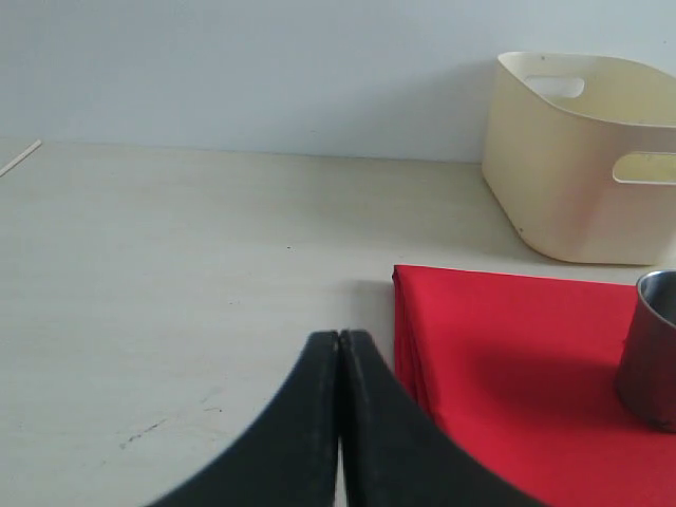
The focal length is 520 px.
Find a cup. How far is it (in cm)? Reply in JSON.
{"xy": [650, 350], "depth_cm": 30.2}
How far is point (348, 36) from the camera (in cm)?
60.0
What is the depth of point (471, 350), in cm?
35.4
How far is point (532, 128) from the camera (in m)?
0.503
